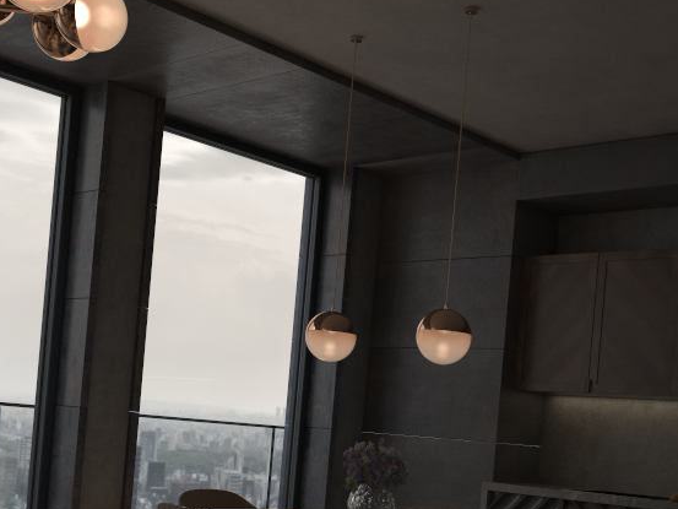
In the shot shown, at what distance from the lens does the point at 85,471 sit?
6058 millimetres

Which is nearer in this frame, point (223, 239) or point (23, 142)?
point (23, 142)

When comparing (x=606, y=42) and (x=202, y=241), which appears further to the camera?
(x=202, y=241)

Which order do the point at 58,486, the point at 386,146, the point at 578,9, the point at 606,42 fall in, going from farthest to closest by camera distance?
the point at 386,146
the point at 58,486
the point at 606,42
the point at 578,9

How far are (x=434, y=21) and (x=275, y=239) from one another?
8.96ft

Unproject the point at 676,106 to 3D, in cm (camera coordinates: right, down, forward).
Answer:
(179, -79, 581)

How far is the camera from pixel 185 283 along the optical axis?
6955 mm

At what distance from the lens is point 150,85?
6341 mm

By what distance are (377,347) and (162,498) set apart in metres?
1.86

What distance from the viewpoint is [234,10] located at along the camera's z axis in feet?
17.2

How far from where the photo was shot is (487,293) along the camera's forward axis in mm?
7009

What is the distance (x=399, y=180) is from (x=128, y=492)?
2.93 metres

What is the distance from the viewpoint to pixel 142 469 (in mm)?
6634

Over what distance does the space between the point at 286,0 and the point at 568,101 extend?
172 cm

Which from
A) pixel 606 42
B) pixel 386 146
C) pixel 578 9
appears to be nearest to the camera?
pixel 578 9

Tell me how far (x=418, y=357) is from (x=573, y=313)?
118 centimetres

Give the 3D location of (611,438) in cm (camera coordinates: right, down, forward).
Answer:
(172, 115, 669)

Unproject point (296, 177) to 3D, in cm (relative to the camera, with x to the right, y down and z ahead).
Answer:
(-29, -51, 766)

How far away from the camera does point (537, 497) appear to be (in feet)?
20.8

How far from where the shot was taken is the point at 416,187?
25.1 feet

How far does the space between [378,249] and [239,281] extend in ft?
3.58

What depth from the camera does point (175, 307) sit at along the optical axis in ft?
22.6

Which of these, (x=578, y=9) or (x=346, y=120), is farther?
(x=346, y=120)
